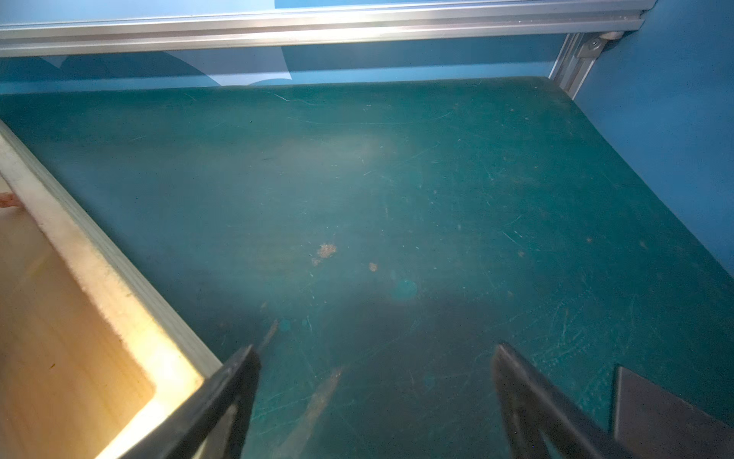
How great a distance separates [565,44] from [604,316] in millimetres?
350

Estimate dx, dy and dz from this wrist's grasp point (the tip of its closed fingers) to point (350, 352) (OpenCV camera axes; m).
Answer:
(-0.016, 0.030, 0.071)

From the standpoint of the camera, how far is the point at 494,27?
0.306 meters

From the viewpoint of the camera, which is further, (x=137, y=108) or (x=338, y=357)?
(x=137, y=108)

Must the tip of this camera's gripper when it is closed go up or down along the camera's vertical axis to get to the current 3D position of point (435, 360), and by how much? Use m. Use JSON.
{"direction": "down", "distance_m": 0.033}

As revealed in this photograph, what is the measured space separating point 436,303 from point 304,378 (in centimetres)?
9.8

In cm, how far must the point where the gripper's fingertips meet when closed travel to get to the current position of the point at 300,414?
8.7

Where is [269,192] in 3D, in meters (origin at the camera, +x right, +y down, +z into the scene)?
(-0.096, -0.023, 0.254)

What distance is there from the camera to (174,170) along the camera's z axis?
0.278 metres

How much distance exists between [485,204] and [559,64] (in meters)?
0.278

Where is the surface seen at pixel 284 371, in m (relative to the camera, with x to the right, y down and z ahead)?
(-0.051, 0.089, 0.160)

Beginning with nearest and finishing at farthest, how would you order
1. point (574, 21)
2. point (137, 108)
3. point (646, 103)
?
point (646, 103), point (574, 21), point (137, 108)

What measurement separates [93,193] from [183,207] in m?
0.104

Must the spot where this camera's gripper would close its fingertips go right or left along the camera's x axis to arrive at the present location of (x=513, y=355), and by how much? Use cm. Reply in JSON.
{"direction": "right", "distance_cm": 4.4}

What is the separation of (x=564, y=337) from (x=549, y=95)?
31.7 centimetres

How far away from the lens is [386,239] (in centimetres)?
21.7

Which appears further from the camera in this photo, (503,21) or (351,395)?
(503,21)

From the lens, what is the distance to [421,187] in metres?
0.253

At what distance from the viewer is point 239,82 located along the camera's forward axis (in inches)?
15.69

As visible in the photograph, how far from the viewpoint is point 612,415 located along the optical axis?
5.62 inches

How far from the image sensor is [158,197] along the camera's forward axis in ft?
0.829

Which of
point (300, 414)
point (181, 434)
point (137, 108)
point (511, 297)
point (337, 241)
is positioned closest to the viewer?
point (181, 434)

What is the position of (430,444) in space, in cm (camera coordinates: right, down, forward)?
(3.4, 11.3, 13.8)

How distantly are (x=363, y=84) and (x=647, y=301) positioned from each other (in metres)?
0.376

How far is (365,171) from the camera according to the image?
10.61 inches

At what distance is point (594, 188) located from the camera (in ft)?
0.805

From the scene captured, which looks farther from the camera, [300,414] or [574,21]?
[574,21]
